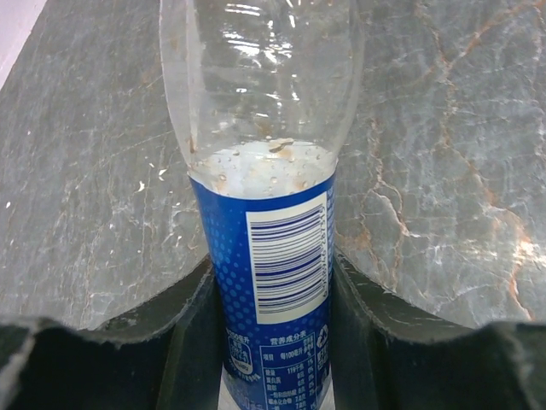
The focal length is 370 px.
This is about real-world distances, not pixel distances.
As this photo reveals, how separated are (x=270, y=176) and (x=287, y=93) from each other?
0.065 ft

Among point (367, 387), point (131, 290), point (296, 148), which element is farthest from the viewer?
point (131, 290)

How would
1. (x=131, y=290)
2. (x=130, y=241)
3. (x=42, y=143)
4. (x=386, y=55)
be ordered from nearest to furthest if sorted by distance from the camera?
(x=386, y=55) < (x=131, y=290) < (x=130, y=241) < (x=42, y=143)

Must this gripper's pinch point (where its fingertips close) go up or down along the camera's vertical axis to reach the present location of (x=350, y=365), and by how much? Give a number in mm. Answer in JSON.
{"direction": "down", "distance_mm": 18}

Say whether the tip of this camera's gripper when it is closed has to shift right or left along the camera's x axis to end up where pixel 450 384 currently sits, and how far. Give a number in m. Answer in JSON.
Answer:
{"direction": "right", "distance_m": 0.019}

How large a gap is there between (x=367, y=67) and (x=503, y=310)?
19.7 cm

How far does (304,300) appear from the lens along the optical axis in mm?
100

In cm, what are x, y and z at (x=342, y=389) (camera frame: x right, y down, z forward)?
(1.8, 4.7, 9.4)

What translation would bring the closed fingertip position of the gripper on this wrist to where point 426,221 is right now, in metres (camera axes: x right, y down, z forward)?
(0.095, -0.009, 0.080)

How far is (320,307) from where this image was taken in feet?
0.348

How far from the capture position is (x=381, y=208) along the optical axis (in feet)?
0.801

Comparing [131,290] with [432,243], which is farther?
[131,290]

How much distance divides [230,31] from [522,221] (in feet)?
0.660

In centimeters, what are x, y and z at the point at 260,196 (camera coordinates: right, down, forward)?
(-0.3, -0.2, 8.7)

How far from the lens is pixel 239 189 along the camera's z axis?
0.285ft

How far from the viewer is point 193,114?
3.56 inches

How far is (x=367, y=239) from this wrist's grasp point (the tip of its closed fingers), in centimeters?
11.0

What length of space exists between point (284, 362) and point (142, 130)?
1.077ft

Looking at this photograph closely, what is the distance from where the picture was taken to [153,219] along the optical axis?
1.074ft

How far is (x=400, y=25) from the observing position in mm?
290

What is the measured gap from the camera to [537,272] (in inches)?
7.67

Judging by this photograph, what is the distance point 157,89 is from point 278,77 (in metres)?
0.341

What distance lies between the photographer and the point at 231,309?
0.335 ft

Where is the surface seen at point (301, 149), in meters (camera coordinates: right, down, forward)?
(0.007, -0.013, 0.089)

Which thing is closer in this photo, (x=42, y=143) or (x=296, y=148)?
(x=296, y=148)

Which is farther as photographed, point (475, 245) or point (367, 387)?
point (475, 245)

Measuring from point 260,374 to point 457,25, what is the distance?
0.923ft
